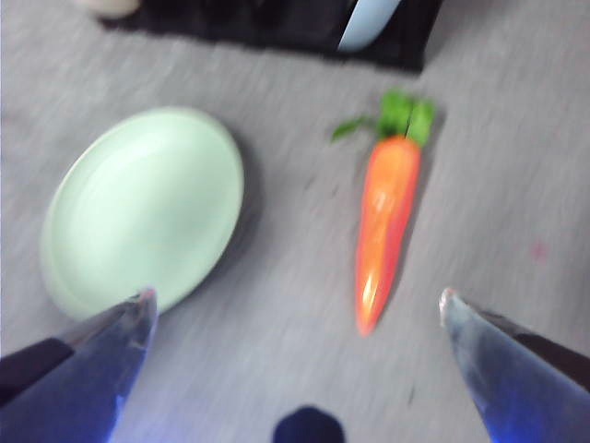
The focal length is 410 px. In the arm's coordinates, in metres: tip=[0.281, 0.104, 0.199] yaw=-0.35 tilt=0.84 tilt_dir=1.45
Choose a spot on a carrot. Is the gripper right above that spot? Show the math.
Carrot: pixel (385, 231)
Where the gripper would land: (361, 367)
Offset right in the picture ≈ 0.026 m
Offset up in the picture ≈ 0.089 m
Picture right, in the arm's axes = (cos(yaw), sin(yaw)) = (cos(-0.35), sin(-0.35)) = (0.939, -0.343)
Picture up, in the arm's axes = (-sin(yaw), cos(yaw)) = (0.343, 0.939)
Move = offset right · picture right + offset up · picture up = 0.026 · (0.939, -0.343) + 0.089 · (0.343, 0.939) = (0.055, 0.075) m
New position = tip + move = (0.281, 0.104) + (0.055, 0.075) = (0.336, 0.179) m
Distance to move = √(0.055² + 0.075²) = 0.093 m
Lined up (within 0.02 m)? 0.093 ≥ 0.02, so no
